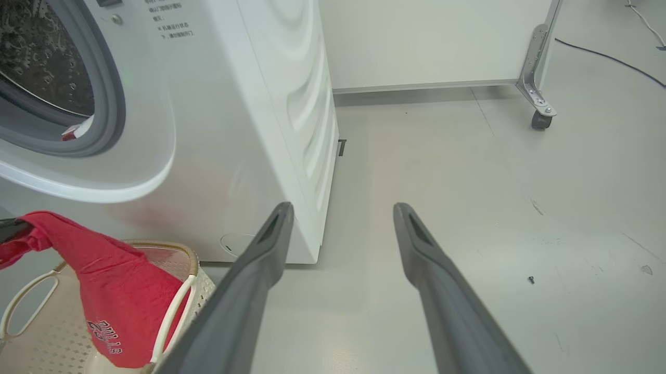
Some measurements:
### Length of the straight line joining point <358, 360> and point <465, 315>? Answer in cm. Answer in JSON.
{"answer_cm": 40.9}

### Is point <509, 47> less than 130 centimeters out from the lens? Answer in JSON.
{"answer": true}

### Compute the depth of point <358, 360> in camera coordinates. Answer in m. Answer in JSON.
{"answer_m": 0.401}

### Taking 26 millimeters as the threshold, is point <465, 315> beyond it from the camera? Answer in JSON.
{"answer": true}

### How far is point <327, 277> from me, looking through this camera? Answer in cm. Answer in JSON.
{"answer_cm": 51.3}

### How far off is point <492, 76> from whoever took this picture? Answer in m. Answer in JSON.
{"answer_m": 0.783}

